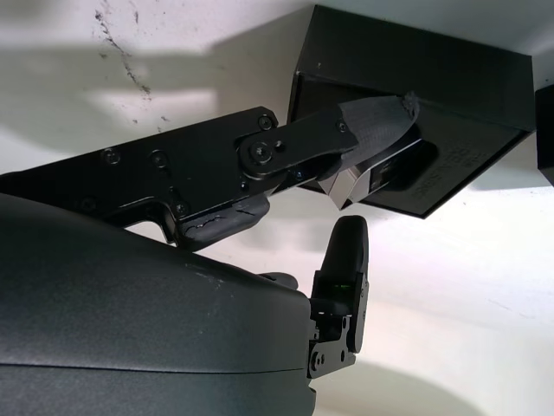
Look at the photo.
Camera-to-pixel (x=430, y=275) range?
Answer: 43.5cm from the camera.
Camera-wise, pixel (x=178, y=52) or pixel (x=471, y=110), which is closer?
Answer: That would be pixel (x=471, y=110).
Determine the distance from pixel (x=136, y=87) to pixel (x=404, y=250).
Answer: The distance is about 30.6cm.
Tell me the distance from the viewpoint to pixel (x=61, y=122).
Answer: I'd estimate 29.1cm.
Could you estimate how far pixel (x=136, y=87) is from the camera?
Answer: It's about 21.7cm away.
